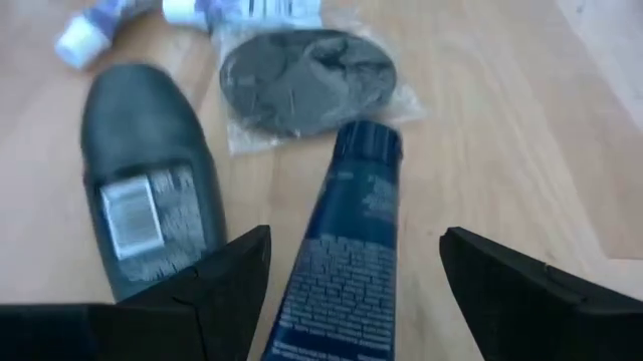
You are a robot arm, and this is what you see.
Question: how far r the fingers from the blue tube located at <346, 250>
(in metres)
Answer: 0.005 m

